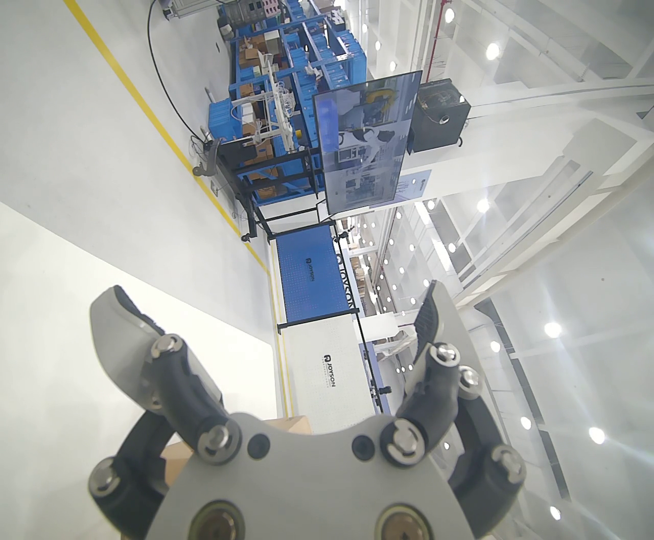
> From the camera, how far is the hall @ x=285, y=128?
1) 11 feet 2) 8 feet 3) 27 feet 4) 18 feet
2) 8 feet
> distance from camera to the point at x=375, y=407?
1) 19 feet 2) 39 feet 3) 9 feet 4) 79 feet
3) 9 feet
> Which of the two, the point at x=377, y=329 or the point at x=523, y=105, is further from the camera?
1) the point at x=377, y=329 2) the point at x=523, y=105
1) the point at x=377, y=329
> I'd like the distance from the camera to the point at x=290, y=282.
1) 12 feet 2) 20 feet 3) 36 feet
1) 12 feet
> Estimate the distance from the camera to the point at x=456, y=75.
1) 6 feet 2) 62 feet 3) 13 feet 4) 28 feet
3) 13 feet
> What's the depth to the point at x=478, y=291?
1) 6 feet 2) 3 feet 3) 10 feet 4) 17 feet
4) 17 feet
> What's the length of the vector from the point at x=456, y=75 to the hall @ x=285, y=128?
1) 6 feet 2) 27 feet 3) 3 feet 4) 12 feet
4) 12 feet
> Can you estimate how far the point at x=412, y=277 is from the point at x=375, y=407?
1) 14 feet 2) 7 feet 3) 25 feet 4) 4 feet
1) 14 feet
